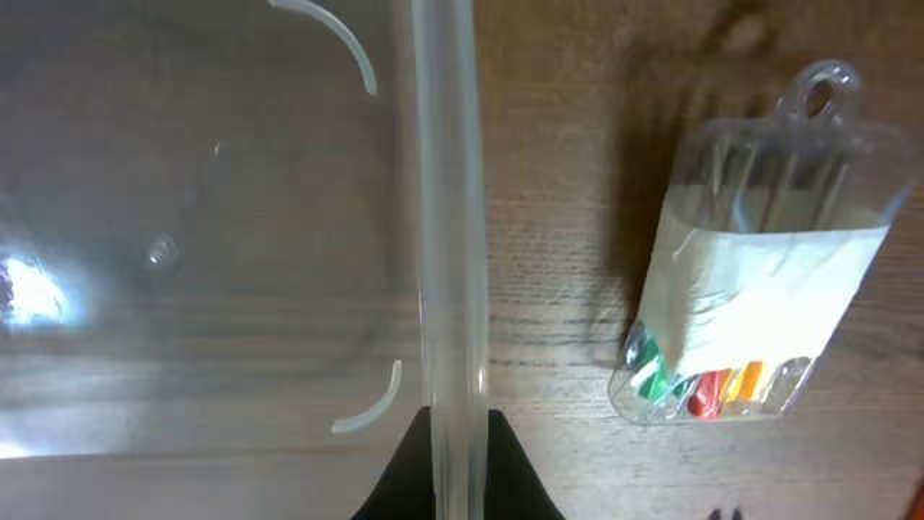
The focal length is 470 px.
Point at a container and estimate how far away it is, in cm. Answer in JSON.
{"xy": [794, 181], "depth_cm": 16.1}
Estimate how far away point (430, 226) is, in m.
0.165
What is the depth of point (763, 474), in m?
0.225
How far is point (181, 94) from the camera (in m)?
0.145
